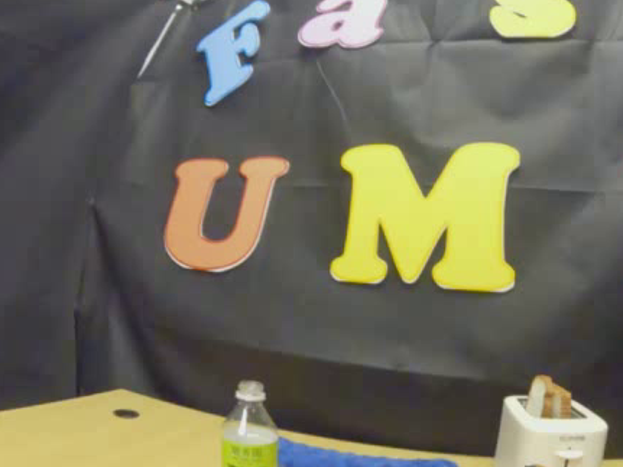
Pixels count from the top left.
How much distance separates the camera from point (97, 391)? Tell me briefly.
Maybe 1112 millimeters.
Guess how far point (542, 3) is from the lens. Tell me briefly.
About 867 millimeters.
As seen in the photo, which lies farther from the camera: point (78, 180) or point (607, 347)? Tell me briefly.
Point (78, 180), I'd say.
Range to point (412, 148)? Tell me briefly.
Roughly 901 millimeters from the viewpoint.
